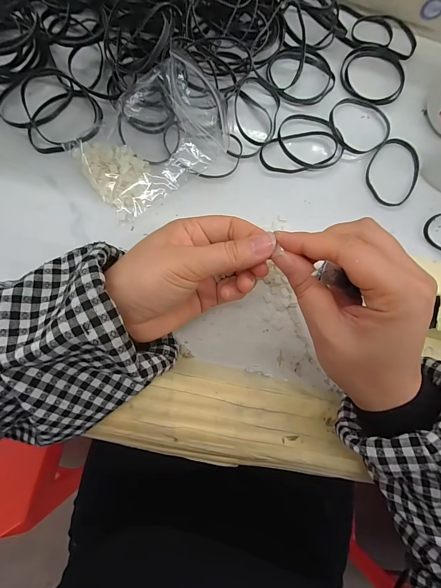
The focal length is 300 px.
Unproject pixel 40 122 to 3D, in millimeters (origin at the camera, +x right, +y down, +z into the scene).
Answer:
(-157, -149, 260)

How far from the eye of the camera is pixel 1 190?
0.255 meters

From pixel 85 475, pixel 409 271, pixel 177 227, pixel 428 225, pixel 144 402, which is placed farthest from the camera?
pixel 85 475

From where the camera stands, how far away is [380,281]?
15.3cm

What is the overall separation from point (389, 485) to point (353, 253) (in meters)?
0.182

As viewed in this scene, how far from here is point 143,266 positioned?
0.585ft

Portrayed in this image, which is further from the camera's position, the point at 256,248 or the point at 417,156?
the point at 417,156

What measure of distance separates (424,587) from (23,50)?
21.87 inches

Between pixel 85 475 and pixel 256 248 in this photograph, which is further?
pixel 85 475

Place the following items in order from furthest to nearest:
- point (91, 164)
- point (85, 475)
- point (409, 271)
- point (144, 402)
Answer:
point (85, 475)
point (91, 164)
point (144, 402)
point (409, 271)

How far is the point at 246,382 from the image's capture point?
0.243 m

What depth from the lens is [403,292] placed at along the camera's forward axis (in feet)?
0.492

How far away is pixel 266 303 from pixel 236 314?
27mm

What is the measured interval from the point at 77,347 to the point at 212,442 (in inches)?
5.14

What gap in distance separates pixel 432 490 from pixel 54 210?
1.129ft

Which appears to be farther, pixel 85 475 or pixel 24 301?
pixel 85 475

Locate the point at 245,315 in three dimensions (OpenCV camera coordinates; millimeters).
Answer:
(21, 18, 255)

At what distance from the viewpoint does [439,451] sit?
0.523ft

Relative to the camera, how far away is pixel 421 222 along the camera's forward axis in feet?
0.924

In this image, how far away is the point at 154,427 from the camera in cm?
23.1

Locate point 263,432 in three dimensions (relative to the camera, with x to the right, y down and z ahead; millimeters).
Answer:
(34, 110, 238)

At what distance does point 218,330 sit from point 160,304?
8.0cm

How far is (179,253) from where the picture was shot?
0.180 metres
